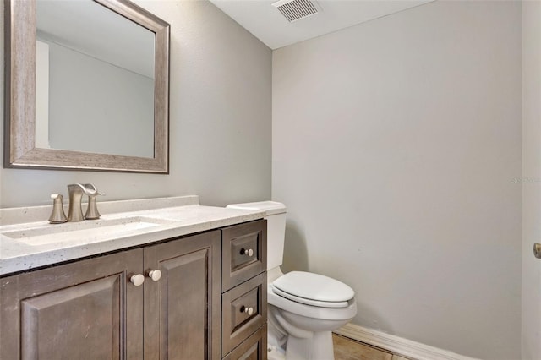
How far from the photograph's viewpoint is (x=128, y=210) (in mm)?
1179

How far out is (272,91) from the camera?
2262mm

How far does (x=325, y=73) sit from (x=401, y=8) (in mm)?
605

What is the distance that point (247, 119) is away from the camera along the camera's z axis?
198cm

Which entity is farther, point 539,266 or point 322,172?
point 322,172

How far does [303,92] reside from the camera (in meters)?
2.11

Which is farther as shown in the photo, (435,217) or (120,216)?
(435,217)

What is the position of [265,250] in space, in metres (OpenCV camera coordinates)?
(-0.03, 0.33, 1.22)

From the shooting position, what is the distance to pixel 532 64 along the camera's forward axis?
1208 millimetres

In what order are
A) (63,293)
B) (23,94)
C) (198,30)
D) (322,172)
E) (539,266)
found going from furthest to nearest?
1. (322,172)
2. (198,30)
3. (539,266)
4. (23,94)
5. (63,293)

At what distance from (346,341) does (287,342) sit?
523 mm

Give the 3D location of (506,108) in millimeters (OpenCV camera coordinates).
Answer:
(1309, -396, 1454)

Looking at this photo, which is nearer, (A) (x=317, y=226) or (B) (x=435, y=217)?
(B) (x=435, y=217)

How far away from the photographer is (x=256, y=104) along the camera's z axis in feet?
6.83

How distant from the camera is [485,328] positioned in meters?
1.50

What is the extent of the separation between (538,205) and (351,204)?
967 mm

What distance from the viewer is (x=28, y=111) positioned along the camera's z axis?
92 centimetres

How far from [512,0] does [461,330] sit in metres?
1.88

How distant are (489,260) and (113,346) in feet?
6.04

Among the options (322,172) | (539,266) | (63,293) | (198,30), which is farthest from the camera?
(322,172)

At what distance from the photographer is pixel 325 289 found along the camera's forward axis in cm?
149

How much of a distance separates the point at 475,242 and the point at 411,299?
53 centimetres

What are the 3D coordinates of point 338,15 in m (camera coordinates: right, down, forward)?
(0.46, -1.11, 1.78)
